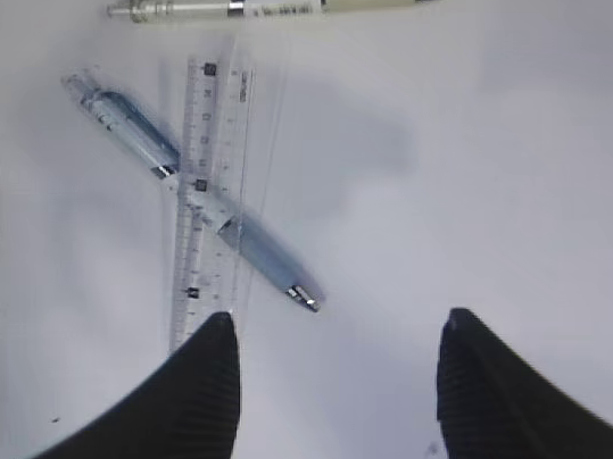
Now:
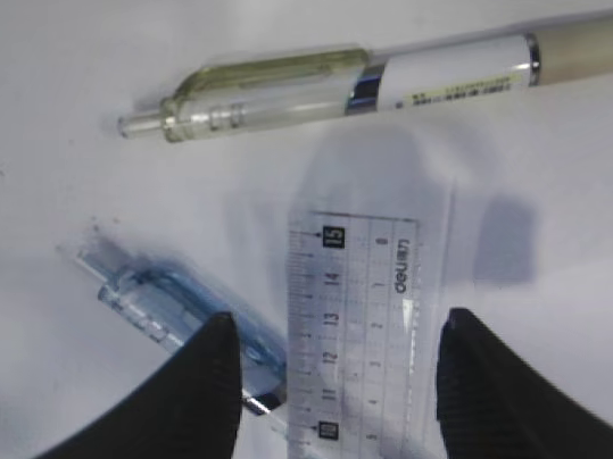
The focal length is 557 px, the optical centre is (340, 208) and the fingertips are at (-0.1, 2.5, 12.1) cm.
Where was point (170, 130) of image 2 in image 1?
[134, 14]
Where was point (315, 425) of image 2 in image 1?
[194, 182]
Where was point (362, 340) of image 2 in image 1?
[221, 129]
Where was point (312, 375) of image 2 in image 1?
[194, 150]
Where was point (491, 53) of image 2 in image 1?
out of view
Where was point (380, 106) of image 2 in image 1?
[245, 13]
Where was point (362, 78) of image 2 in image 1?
out of view
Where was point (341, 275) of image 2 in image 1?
[213, 91]
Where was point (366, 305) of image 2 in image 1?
[225, 108]
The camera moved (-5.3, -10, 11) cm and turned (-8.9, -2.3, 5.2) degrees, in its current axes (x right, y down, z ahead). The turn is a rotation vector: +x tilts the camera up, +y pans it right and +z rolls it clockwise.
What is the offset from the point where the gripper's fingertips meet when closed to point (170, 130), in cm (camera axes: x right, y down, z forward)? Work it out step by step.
In image 1: (134, 14)
Lens distortion: small
With the camera's turn undone = (134, 14) rotated by (8.9, 2.3, -5.2) degrees = (125, -65)
Disparity in y = -65 - 130 = -195 px
Pixels from centre = -65 - 208 = -273 px
Depth = (focal length * move down - pixels from centre * move ahead) / disparity = (557 * (-10) - (-273) * 11) / (-195) = (-5570 - (-3003)) / (-195) = -2567 / (-195) = 13.2 cm
Right of the camera = (x - centre x) * depth / focal length = (170 - 340) * 13.2 / 557 = -4.0 cm
Down from the camera = (y - centre y) * depth / focal length = (130 - 208) * 13.2 / 557 = -1.8 cm
Offset = (right, down, depth) - fingertips = (-4.0, -1.8, 13.2) - (-0.1, 2.5, 12.1) = (-3.9, -4.3, 1.1) cm
Between the fingers? no
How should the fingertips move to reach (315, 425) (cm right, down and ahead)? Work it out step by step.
In image 1: (194, 182)
Lens distortion: small
With the camera's turn undone = (194, 182) rotated by (8.9, 2.3, -5.2) degrees = (210, 107)
Disparity in y = 107 - 425 = -318 px
Pixels from centre = 107 - 208 = -101 px
Depth = (focal length * move down - pixels from centre * move ahead) / disparity = (557 * (-10) - (-101) * 11) / (-318) = (-5570 - (-1111)) / (-318) = -4459 / (-318) = 14.0 cm
Right of the camera = (x - centre x) * depth / focal length = (315 - 340) * 14.0 / 557 = -0.6 cm
Down from the camera = (y - centre y) * depth / focal length = (425 - 208) * 14.0 / 557 = 5.5 cm
Offset = (right, down, depth) - fingertips = (-0.6, 5.5, 14.0) - (-0.1, 2.5, 12.1) = (-0.5, 3.0, 1.9) cm
Between the fingers? no
